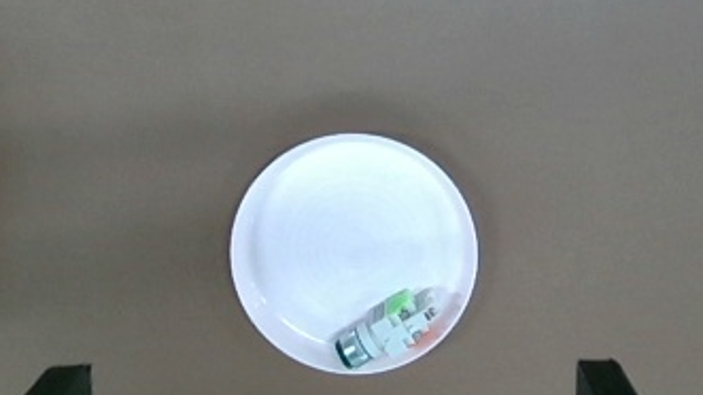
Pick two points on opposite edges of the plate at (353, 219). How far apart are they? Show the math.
Actual size ≈ 18.5 cm
Edge pixels: (230, 253), (476, 253)
Size in the image = 476 - 230 = 246 px
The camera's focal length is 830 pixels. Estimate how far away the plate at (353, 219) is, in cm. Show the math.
Depth = focal length · actual size / size in the image = 830 · 18.5 / 246 = 62.4 cm
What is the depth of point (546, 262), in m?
0.629
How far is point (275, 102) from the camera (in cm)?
62.3
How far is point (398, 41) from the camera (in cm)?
61.7
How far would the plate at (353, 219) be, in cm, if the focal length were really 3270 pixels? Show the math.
Depth = focal length · actual size / size in the image = 3270 · 18.5 / 246 = 245.9 cm
